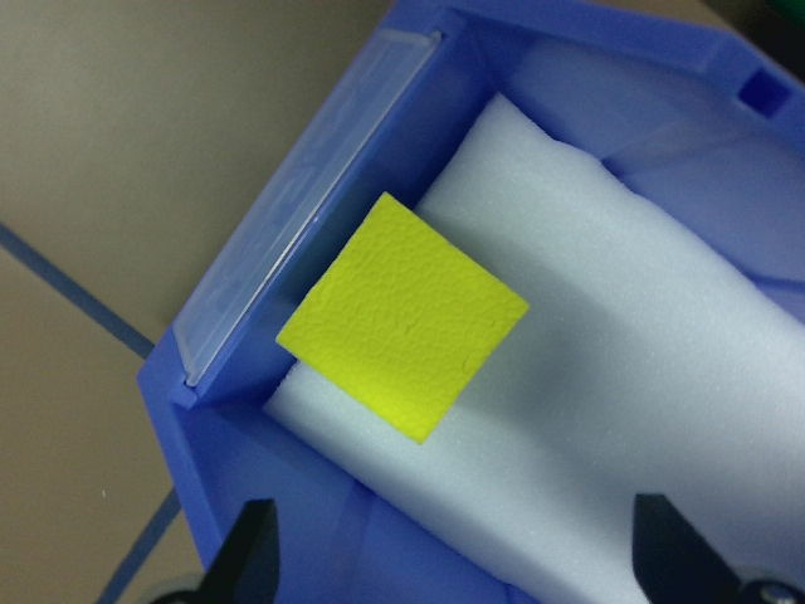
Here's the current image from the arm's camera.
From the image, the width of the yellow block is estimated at 0.059 metres.
